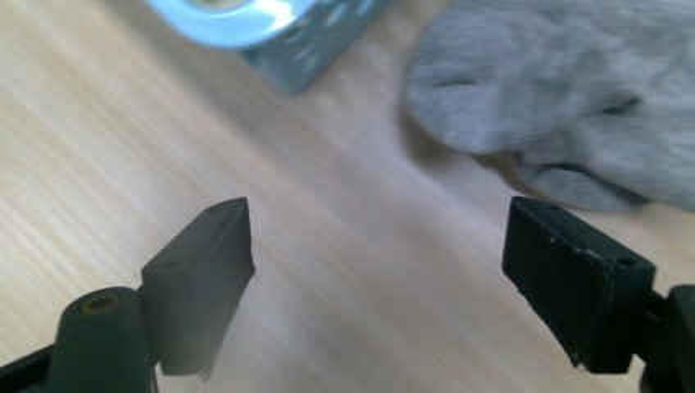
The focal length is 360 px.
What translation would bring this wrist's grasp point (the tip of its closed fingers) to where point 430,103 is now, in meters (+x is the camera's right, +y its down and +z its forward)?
(0.021, -0.039, 0.015)

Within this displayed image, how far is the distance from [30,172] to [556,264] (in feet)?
0.709

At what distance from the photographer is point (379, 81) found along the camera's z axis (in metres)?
0.155

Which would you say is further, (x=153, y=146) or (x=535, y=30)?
(x=153, y=146)

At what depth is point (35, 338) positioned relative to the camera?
16.9 centimetres

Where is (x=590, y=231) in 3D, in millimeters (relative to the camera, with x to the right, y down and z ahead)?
(53, 8, 76)

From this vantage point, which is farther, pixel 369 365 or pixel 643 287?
pixel 369 365

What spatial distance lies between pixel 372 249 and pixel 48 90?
0.168m

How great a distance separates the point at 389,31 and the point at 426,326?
0.131 m

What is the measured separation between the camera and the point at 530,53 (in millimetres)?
123

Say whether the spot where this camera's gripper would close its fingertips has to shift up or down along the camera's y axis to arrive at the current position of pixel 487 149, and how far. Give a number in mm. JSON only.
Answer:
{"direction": "up", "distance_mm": 22}

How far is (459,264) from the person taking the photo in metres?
0.156

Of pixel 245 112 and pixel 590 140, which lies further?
pixel 245 112

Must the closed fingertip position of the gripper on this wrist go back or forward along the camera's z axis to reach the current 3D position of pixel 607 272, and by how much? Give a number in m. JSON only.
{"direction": "back", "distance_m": 0.049}

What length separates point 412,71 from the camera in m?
0.136

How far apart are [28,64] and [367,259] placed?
0.181 metres

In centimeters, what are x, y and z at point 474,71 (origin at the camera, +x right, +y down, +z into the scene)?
(4.5, -4.4, 12.6)

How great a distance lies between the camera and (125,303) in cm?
6.2

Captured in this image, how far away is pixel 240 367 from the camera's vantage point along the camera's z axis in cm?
16.3

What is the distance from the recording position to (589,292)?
6.8 centimetres

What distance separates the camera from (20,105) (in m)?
0.166

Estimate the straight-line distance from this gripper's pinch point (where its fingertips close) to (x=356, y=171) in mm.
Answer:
48

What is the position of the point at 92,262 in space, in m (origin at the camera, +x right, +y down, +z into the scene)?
(-0.120, 0.031, 0.166)

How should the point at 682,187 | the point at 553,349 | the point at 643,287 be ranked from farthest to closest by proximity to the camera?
the point at 553,349, the point at 682,187, the point at 643,287

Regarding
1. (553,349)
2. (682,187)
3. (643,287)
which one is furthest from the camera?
(553,349)

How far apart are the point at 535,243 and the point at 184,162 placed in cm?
14.4

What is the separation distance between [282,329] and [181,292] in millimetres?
106
